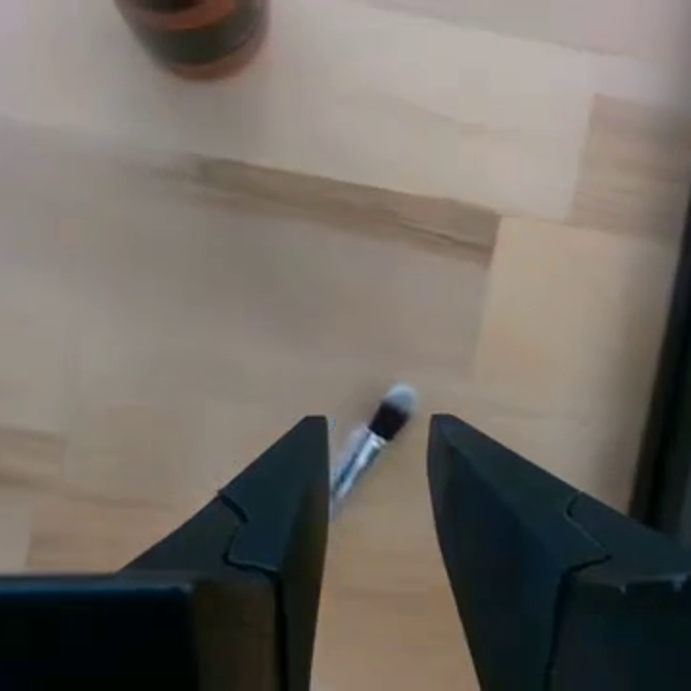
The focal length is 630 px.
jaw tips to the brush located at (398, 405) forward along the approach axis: 2 in
